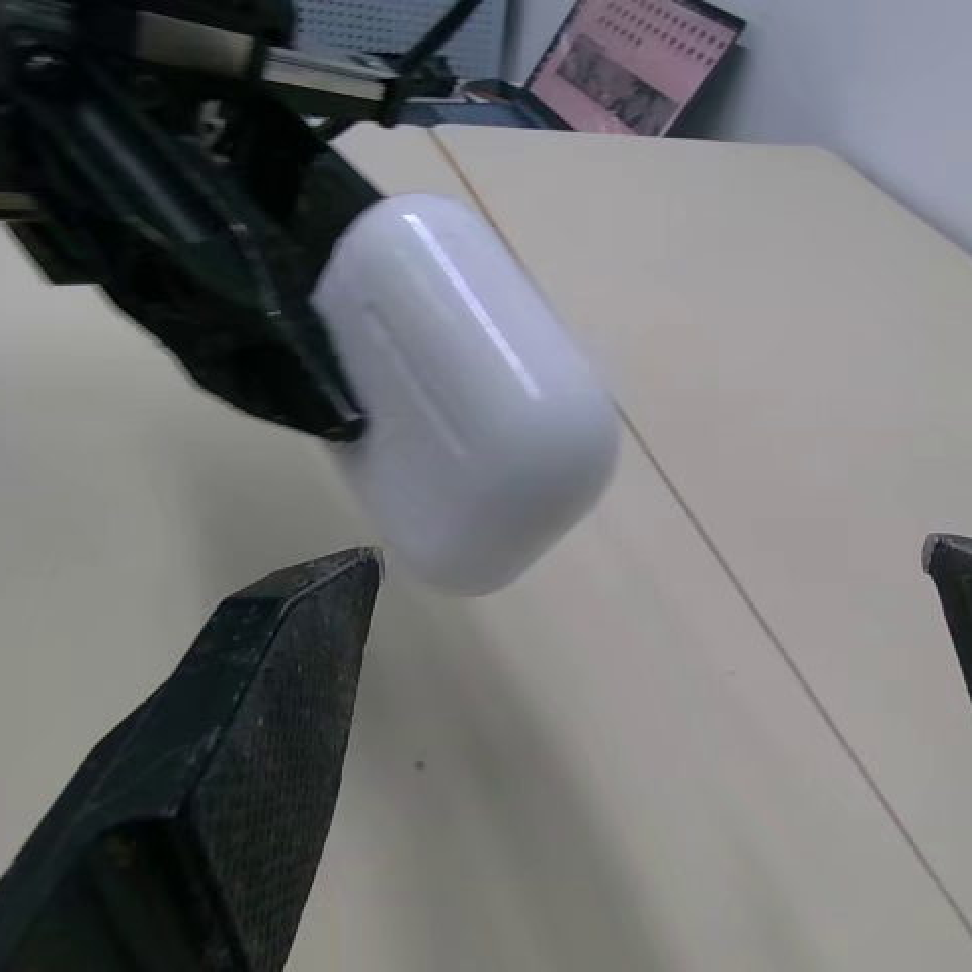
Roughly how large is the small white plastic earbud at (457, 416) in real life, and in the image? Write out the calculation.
True size ≈ 4.9 cm
Opposite edges: (338, 241), (546, 548)
Apparent size = √((546 - 338)² + (548 - 241)²) = 371 px
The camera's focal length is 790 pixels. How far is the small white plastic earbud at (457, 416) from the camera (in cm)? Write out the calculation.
Distance = focal length · true size / apparent size = 790 · 4.9 / 371 = 10.4 cm
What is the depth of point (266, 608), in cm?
7.4
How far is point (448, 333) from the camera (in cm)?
9.6
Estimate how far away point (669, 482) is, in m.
0.342
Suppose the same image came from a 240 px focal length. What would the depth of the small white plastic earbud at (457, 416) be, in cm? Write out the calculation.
Distance = focal length · true size / apparent size = 240 · 4.9 / 371 = 3.2 cm
